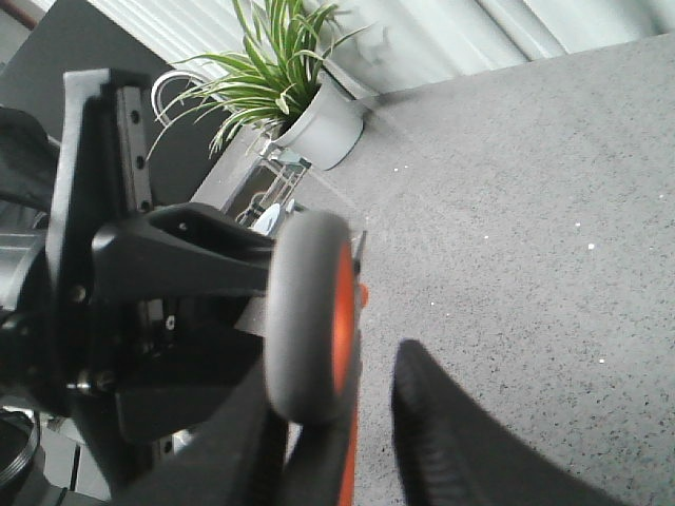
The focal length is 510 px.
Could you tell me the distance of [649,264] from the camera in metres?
0.405

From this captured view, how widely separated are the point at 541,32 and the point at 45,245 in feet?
2.230

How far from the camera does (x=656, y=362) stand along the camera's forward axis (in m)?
0.358

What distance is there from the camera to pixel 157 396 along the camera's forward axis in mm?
181

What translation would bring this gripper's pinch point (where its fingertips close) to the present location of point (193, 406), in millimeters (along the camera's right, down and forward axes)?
(-53, 27, 68)

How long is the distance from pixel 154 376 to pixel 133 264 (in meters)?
0.044

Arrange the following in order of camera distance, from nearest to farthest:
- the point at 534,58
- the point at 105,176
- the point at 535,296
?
the point at 105,176 → the point at 535,296 → the point at 534,58

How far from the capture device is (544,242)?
19.91 inches

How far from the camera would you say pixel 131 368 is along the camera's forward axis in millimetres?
183

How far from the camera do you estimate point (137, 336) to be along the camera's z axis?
0.183m

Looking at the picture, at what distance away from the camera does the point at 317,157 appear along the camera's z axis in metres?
1.108

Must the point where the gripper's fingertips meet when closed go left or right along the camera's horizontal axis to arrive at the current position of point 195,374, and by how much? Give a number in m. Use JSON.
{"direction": "left", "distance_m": 0.053}

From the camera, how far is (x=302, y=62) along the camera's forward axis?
3.314ft

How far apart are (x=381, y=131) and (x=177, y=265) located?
2.981 feet

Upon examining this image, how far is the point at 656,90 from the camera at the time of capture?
508 millimetres

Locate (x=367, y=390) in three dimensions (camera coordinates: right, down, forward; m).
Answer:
(0.030, 0.169, 0.587)

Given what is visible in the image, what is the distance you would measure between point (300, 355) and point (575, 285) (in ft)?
1.398

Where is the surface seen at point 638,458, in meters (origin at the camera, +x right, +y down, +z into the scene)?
(0.189, 0.138, 0.332)

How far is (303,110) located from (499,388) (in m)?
0.755

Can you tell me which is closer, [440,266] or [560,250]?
[560,250]

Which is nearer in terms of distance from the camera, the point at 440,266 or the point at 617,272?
the point at 617,272

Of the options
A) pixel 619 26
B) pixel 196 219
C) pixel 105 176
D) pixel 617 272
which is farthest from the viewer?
pixel 619 26

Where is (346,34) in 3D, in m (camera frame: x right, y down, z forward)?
(0.010, -0.400, 0.997)

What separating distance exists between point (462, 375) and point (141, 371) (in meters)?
0.365

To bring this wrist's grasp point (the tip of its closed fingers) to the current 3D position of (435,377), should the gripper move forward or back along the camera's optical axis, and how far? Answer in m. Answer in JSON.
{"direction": "back", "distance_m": 0.024}

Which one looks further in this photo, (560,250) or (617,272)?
(560,250)

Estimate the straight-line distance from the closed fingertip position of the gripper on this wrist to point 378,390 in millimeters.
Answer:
475
